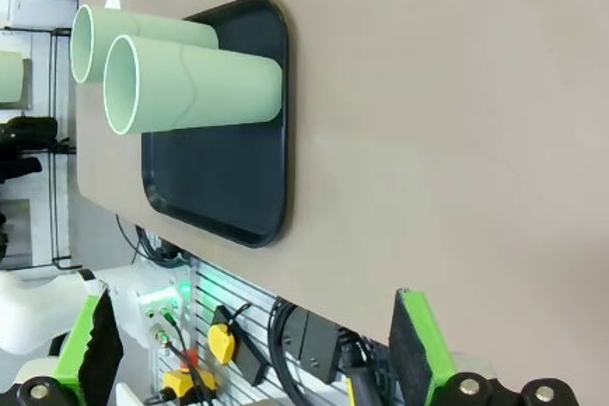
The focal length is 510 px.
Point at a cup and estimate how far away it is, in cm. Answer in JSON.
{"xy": [163, 86], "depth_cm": 40.7}
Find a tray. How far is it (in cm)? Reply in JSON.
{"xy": [216, 179], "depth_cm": 61.2}
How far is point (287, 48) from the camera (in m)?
0.475
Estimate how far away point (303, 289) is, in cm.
48.4
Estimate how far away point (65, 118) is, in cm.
418.4
